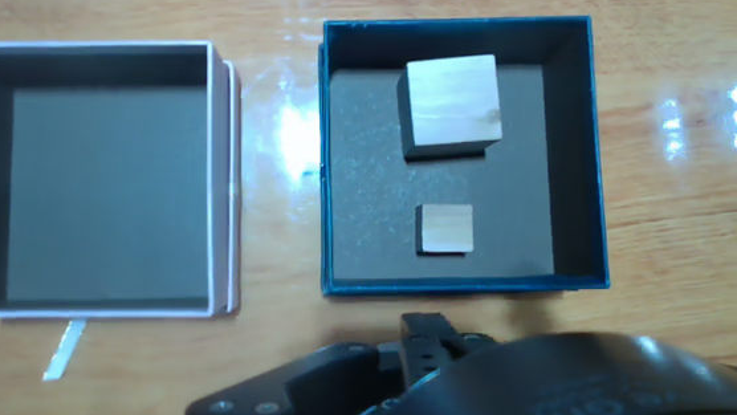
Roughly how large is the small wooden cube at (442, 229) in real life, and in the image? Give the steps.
Real size ≈ 3.3 cm
Edges: (416, 229), (472, 229)
Apparent size = 472 - 416 = 56 px
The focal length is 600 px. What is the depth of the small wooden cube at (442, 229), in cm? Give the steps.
Distance from the camera = focal length · real size / apparent size = 600 · 3.3 / 56 = 35.4 cm
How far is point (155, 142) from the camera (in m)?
0.391
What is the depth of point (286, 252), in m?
0.393
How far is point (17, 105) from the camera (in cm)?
39.1
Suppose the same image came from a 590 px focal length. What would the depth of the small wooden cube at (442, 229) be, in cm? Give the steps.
Distance from the camera = focal length · real size / apparent size = 590 · 3.3 / 56 = 34.8 cm
